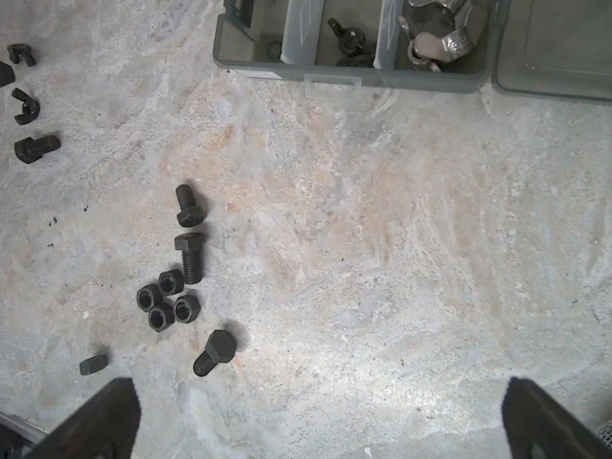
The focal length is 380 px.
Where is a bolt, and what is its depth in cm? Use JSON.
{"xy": [219, 352], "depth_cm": 31.6}
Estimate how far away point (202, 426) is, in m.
0.343
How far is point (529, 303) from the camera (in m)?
0.257
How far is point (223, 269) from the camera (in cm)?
34.1
